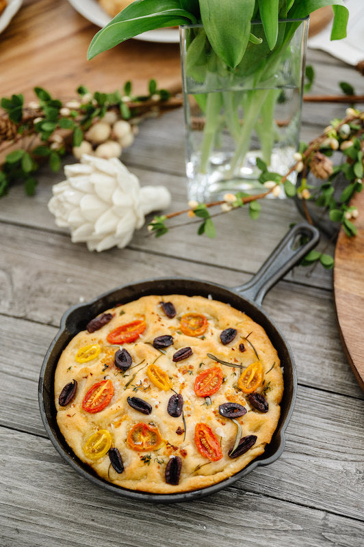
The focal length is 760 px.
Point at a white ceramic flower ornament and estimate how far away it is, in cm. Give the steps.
Position in the image: (104, 202)
Endpoints: (49, 201), (168, 204)
Span in the image = sqrt((168 - 49)**2 + (204 - 201)**2) = 119 px
Actual span ~ 11.2 cm
Distance = focal length * actual span / span in the image = 760 * 11.2 / 119 = 71.5 cm
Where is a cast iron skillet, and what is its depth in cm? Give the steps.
Position in the image: (188, 287)
Endpoints: (50, 439), (317, 240)
Span in the image = sqrt((317 - 50)**2 + (439 - 240)**2) = 333 px
Actual span ~ 28.2 cm
Distance = focal length * actual span / span in the image = 760 * 28.2 / 333 = 64.4 cm
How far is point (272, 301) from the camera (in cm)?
70.1
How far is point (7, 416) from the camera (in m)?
0.64
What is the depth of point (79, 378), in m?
0.61
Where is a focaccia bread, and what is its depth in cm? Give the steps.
Position in the image: (167, 393)
Endpoints: (57, 405), (282, 379)
Span in the image = sqrt((282 - 57)**2 + (405 - 379)**2) = 226 px
Actual span ~ 17.9 cm
Distance = focal length * actual span / span in the image = 760 * 17.9 / 226 = 60.2 cm
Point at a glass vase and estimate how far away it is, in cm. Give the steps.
Position in the image: (241, 109)
Endpoints: (214, 199), (281, 20)
Span in the image = sqrt((281 - 214)**2 + (199 - 20)**2) = 191 px
Actual span ~ 17.9 cm
Distance = focal length * actual span / span in the image = 760 * 17.9 / 191 = 71.2 cm
